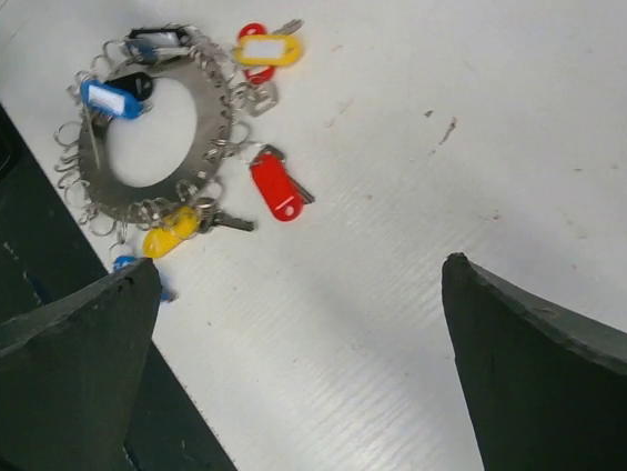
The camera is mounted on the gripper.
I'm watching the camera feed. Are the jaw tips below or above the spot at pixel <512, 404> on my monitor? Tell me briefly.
The jaw tips appear above the spot at pixel <512, 404> in the photo.

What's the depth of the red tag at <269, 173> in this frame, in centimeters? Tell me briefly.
Maybe 31.1 cm.

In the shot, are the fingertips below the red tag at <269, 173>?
Yes.

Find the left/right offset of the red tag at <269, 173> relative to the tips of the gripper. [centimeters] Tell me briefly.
Around 2.1 cm to the left.

